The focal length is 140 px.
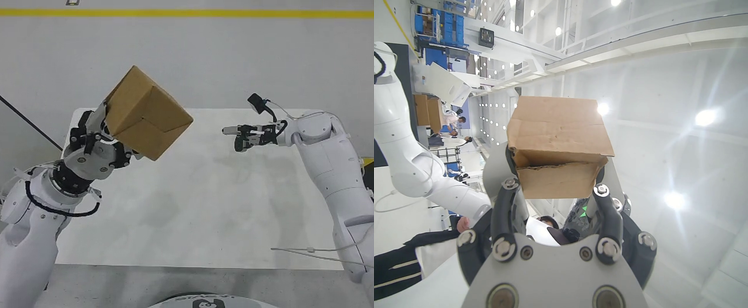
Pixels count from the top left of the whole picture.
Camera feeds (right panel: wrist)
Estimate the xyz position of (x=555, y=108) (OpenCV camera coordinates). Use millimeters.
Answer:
(-1, -43, 129)

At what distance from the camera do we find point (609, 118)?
572.9cm

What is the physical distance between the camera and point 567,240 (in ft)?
1.301

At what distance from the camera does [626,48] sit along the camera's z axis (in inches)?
171.75

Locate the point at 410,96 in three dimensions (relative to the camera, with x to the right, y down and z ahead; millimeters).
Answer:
(-907, -371, 797)

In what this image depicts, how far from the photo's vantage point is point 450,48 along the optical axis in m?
5.161

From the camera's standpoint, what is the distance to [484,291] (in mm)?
46

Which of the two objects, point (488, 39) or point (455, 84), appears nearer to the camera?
point (455, 84)

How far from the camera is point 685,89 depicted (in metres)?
3.747

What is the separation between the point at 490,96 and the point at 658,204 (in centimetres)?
971.1

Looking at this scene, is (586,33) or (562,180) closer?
(562,180)

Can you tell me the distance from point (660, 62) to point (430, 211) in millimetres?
9025

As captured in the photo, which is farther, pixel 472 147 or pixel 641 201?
pixel 472 147

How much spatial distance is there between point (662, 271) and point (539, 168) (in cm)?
702.7

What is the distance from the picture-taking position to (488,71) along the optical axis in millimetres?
7302

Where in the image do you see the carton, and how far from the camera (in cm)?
(558, 145), 10.1 cm

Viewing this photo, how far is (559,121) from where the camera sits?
0.118m

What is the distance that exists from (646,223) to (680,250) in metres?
1.210
